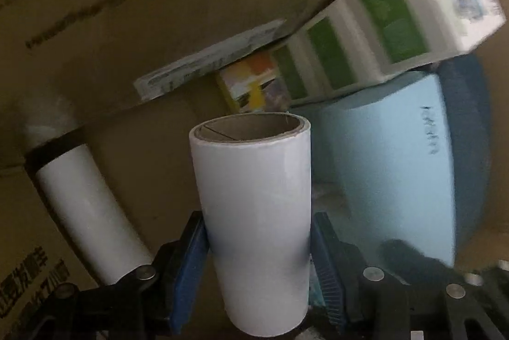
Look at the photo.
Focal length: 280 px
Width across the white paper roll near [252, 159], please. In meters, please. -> 0.039 m
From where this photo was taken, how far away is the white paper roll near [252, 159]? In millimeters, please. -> 86 mm
